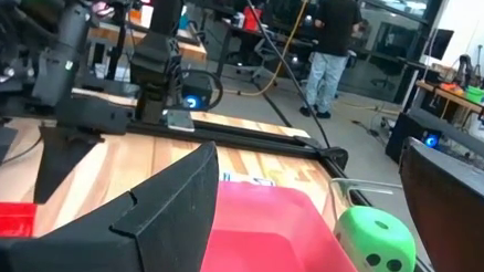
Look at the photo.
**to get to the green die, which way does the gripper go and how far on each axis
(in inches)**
Right by 3.6 inches, then down by 8.9 inches, then forward by 8.8 inches.

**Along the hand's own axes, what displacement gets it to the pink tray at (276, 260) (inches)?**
Left by 0.7 inches, then down by 11.0 inches, then forward by 9.6 inches.

